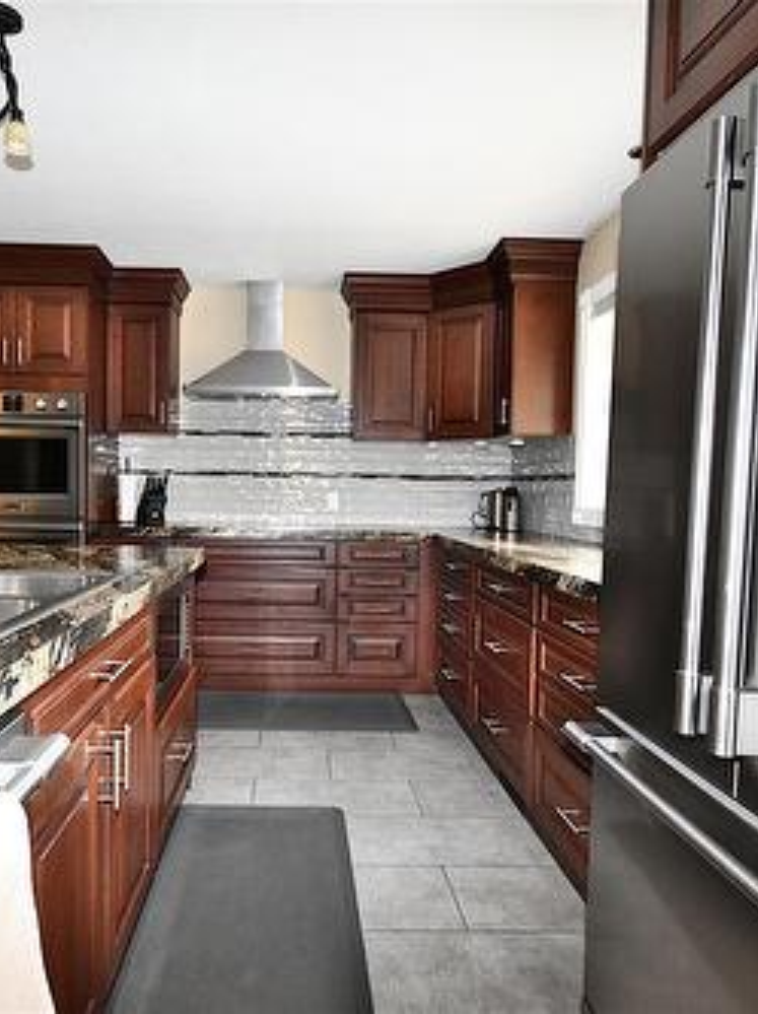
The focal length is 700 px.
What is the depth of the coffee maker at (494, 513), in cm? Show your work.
Opposite edges: (472, 517), (522, 517)
Physical span ≈ 30.5 cm
Span in the image = 522 - 472 = 50 px
Depth = focal length × physical span / span in the image = 700 × 30.5 / 50 = 427.0 cm
